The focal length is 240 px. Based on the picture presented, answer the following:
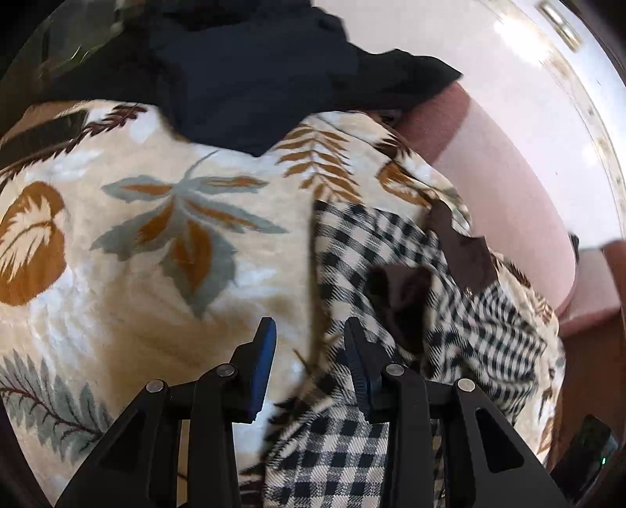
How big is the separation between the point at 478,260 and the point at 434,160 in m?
0.20

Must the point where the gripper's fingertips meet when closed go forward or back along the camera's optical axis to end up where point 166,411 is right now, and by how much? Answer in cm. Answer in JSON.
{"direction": "back", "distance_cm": 7.6}

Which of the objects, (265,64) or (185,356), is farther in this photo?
(265,64)

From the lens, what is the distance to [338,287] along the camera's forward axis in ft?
0.57

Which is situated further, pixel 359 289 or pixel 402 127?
pixel 402 127

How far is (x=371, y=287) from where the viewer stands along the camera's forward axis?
0.620ft

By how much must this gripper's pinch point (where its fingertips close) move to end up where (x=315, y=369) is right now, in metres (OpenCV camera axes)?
(0.003, 0.044, 0.031)

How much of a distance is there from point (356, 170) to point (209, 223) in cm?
20.1

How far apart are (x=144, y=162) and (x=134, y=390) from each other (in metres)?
0.20

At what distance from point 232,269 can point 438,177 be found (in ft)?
1.27

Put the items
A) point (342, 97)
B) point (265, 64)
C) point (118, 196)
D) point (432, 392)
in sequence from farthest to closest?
point (342, 97)
point (265, 64)
point (118, 196)
point (432, 392)

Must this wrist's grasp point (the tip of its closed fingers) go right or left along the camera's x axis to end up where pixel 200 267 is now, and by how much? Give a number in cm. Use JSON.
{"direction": "left", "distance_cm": 7.3}

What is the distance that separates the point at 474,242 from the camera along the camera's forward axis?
34.2 cm

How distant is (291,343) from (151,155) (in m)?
0.22

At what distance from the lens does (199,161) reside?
0.20m

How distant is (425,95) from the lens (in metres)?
0.34

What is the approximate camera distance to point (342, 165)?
0.28 meters

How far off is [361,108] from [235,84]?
21.5 centimetres

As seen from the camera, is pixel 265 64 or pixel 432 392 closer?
pixel 432 392

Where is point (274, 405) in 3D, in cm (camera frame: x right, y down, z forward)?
(-2.5, 9.8, 14.0)

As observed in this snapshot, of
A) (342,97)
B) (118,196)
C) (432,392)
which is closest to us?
(432,392)

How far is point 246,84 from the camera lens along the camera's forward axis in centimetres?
18.8

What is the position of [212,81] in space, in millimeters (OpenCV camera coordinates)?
(-96, -174, 170)

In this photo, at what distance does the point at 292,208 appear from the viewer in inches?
8.48

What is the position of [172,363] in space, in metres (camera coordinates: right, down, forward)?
(-0.080, 0.060, 0.114)

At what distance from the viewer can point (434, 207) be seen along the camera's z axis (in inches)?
12.53

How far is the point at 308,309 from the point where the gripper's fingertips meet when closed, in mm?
55
